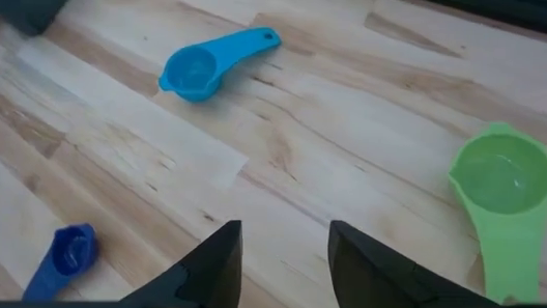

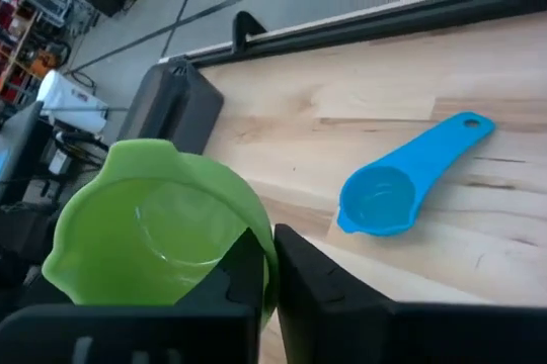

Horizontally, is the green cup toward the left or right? Left
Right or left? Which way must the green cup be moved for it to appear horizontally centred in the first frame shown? Left
